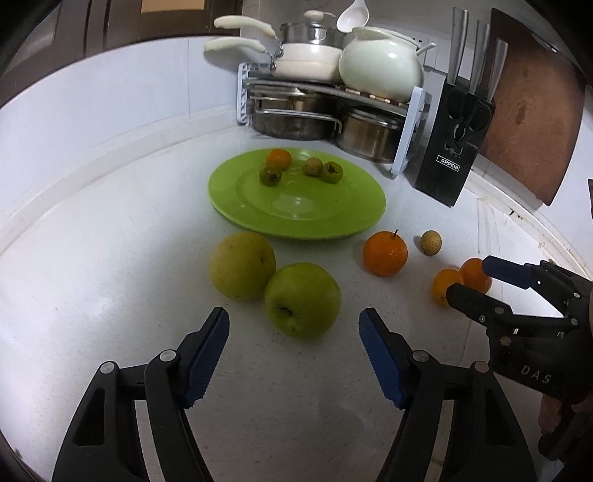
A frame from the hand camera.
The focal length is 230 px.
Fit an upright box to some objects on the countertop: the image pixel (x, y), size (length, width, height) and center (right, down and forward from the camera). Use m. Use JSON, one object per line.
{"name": "green apple", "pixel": [302, 300], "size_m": [0.043, 0.036, 0.045], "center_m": [0.003, 0.044, 0.142]}

